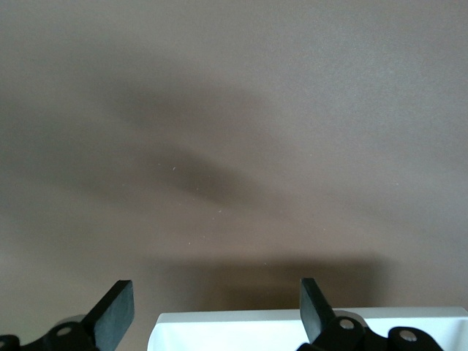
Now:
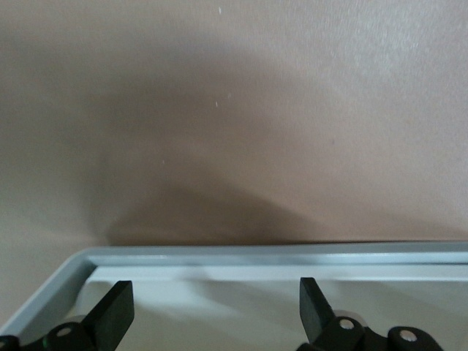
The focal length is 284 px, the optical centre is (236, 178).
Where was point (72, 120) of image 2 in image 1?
[185, 301]
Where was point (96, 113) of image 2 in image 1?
[199, 299]
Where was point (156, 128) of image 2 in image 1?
[229, 305]
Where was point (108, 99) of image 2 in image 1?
[206, 293]
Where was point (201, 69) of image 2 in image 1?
[254, 284]
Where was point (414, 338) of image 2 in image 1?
on the gripper
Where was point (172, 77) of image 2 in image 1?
[239, 287]
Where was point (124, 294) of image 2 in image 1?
on the gripper
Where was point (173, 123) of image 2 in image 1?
[238, 304]
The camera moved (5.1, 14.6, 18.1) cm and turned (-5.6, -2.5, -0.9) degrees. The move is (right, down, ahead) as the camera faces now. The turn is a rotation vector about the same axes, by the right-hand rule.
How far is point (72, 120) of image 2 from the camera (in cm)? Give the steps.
Same point in image 1: (185, 301)
Lens distortion: small
Corrected for the turn = (185, 301) rotated by (5.6, 2.5, 0.9) degrees = (198, 268)
Shift in y = 268 - 120 = 148 px
Pixels from centre = 268 - 178 = 90 px
Depth = (focal length * move down - pixels from centre * move ahead) / shift = (284 * 14.6 - 90 * 18.1) / 148 = (4146.4 - 1629) / 148 = 2517.4 / 148 = 17.0 cm
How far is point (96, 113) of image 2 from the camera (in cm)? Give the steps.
Same point in image 1: (199, 299)
Lens distortion: small
Corrected for the turn = (199, 299) rotated by (5.6, 2.5, 0.9) degrees = (211, 266)
Shift in y = 266 - 113 = 153 px
Pixels from centre = 266 - 178 = 88 px
Depth = (focal length * move down - pixels from centre * move ahead) / shift = (284 * 14.6 - 88 * 18.1) / 153 = (4146.4 - 1592.8) / 153 = 2553.6 / 153 = 16.7 cm
